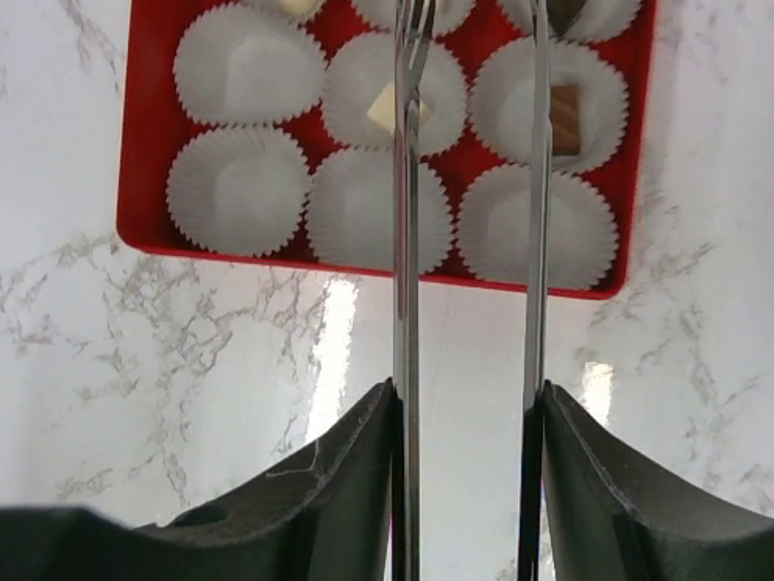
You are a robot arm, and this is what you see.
If the paper cup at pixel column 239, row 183 were pushed directly away from the centre of the photo, which way would it move in the image, left or right?
Answer:
Left
If the paper cup were dragged vertically to the bottom of the photo, would the bottom-left quarter contain it?
Answer:
Yes
